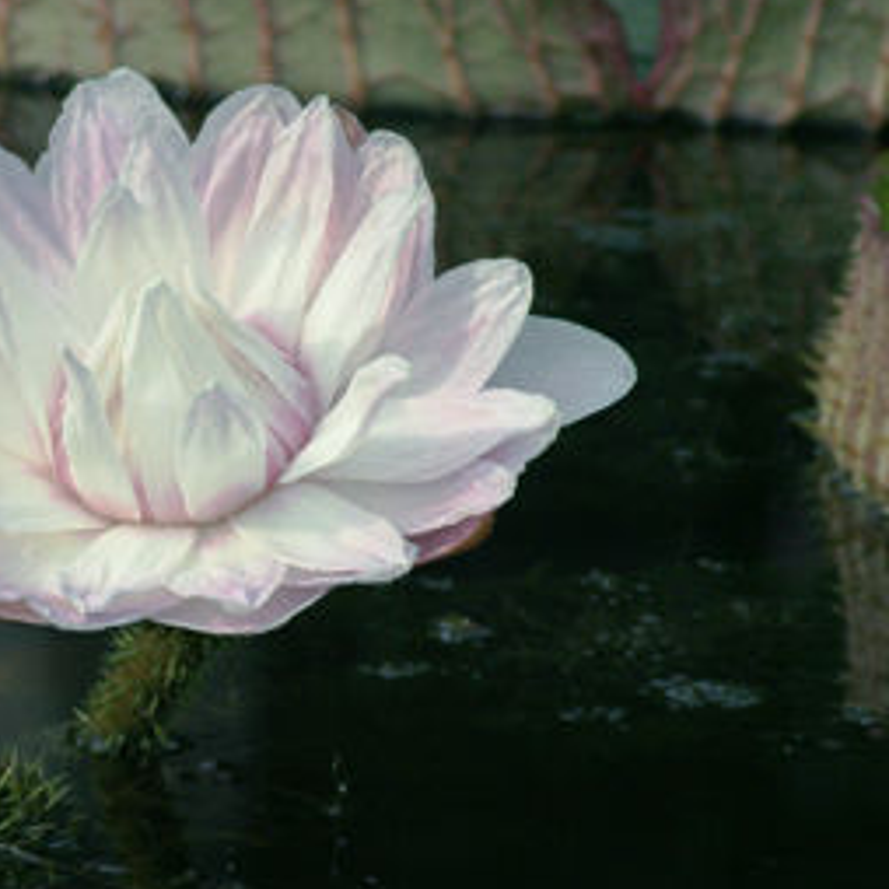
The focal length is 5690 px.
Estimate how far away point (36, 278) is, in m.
1.716
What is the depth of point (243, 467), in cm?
167.4
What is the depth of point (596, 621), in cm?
201.1
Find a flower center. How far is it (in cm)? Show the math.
Location: (176, 411)
Edge pixels: (57, 446), (306, 379)
Span in pixels = sqrt((306 - 57)**2 + (446 - 379)**2) = 258 px
True span ~ 7.5 cm
Distance = focal length * true span / span in pixels = 5690 * 7.5 / 258 = 165.4 cm
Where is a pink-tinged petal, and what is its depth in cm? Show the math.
Location: (369, 278)
Edge pixels: (320, 397), (418, 166)
Span in pixels = sqrt((418 - 320)**2 + (397 - 166)**2) = 251 px
True span ~ 7.5 cm
Distance = focal length * true span / span in pixels = 5690 * 7.5 / 251 = 170.0 cm
